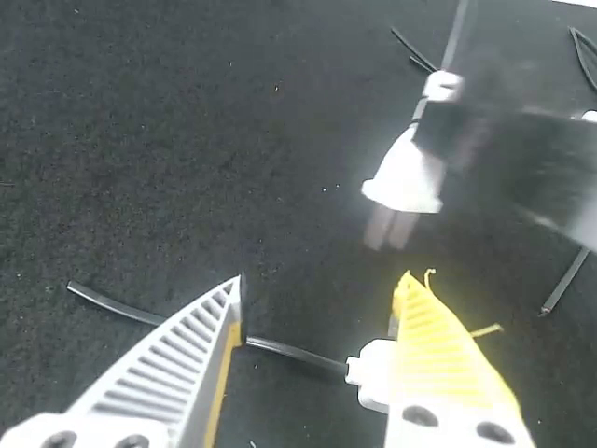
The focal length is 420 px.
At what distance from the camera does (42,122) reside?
24.1 cm

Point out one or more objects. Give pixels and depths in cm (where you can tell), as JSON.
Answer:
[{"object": "white connector", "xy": [370, 371], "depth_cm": 19.3}, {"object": "white two-prong plug", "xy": [403, 179]}]

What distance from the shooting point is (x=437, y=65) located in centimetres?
35.7

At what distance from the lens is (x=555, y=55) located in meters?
0.405

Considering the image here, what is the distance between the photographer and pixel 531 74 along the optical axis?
14.87 inches

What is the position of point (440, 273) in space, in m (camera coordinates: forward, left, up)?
(0.246, -0.088, -0.032)

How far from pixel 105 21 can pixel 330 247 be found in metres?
0.227

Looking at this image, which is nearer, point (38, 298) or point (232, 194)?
point (38, 298)

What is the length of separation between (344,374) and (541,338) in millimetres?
118

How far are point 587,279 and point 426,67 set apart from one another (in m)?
0.197

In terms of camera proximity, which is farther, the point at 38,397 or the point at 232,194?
the point at 232,194

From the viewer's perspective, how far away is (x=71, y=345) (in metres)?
0.183

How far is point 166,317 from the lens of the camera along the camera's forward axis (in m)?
0.198

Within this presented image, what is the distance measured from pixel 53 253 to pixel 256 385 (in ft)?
0.374

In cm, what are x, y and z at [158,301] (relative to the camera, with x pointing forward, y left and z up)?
(20.2, 6.1, -3.9)

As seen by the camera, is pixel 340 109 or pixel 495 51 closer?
pixel 340 109

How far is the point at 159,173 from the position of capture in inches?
9.45

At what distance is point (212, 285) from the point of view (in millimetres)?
212
